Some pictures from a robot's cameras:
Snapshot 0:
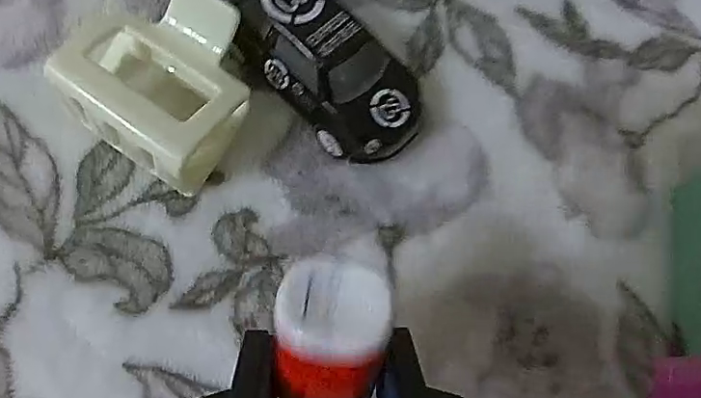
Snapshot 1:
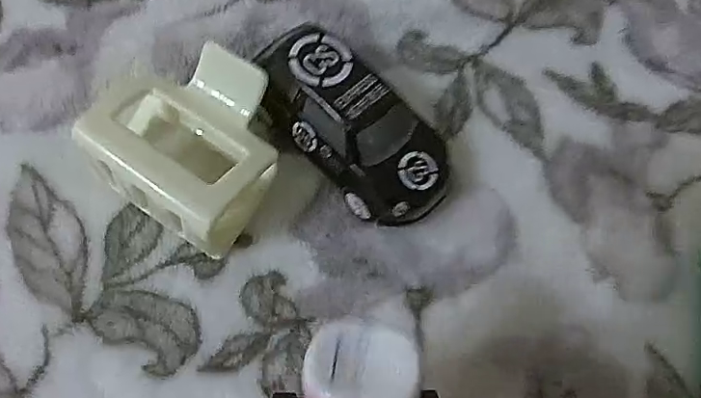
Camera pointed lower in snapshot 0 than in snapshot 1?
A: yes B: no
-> A: yes
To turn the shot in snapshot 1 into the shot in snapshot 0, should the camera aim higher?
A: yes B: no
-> B: no
